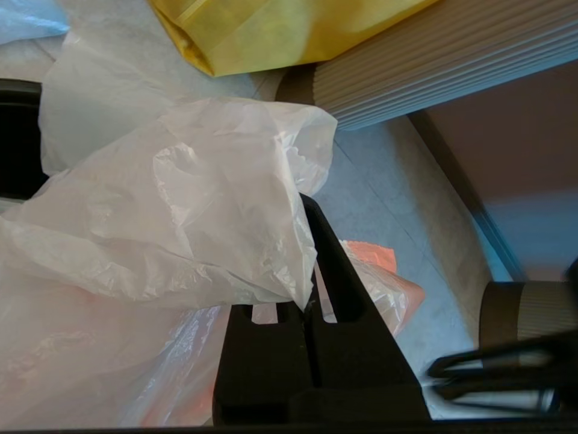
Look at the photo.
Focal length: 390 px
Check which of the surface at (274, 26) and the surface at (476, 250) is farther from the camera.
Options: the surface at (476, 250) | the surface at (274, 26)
the surface at (476, 250)
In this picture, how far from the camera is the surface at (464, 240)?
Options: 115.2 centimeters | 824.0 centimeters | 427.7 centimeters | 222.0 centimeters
115.2 centimeters
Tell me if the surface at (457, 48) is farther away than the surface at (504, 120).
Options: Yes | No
No
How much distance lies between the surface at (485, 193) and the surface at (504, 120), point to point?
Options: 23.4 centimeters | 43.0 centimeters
23.4 centimeters
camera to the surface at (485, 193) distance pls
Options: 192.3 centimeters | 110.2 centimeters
110.2 centimeters
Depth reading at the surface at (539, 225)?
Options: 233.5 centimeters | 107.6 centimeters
107.6 centimeters
